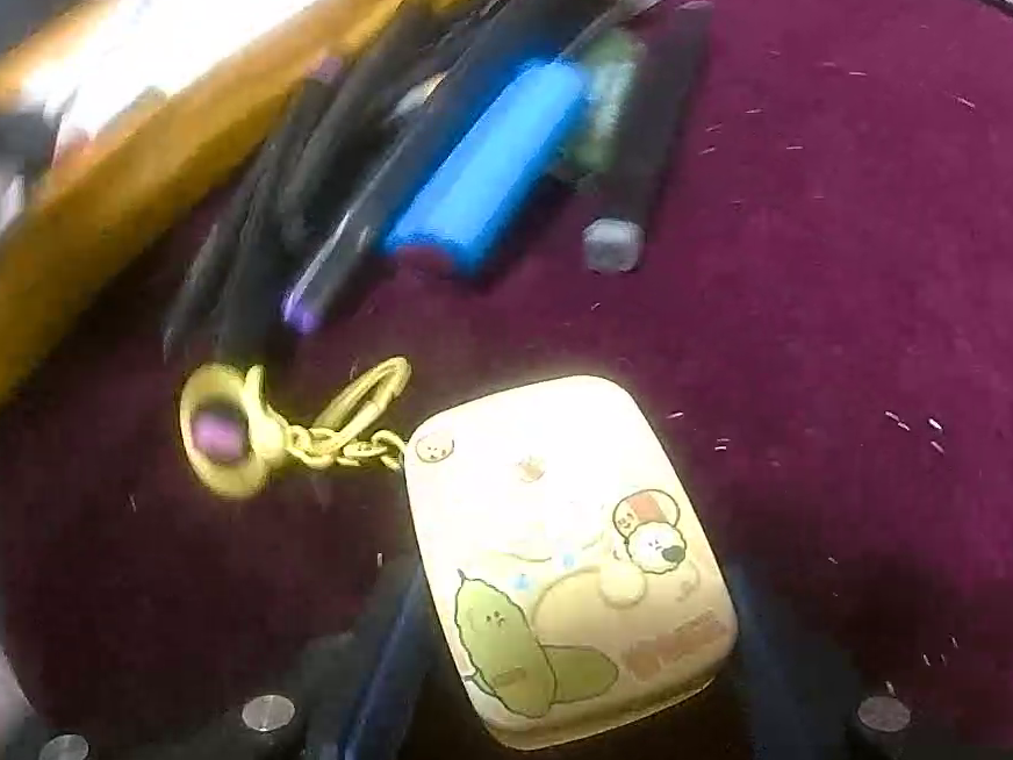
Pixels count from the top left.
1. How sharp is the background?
Blurry, especially towards the top
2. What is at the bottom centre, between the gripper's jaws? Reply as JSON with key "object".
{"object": "pale yellow case with cartoon drawings"}
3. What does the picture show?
A pale yellow cartoon-decorated case with a gold keychain clasp sits at the gripper on a dark purple surface, with blurry pens and a bright blue object behind it.
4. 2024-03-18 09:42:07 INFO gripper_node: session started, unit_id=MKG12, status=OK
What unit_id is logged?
The logged unit_id is MKG12.
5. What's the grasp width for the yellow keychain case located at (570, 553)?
roughly 1.7 in
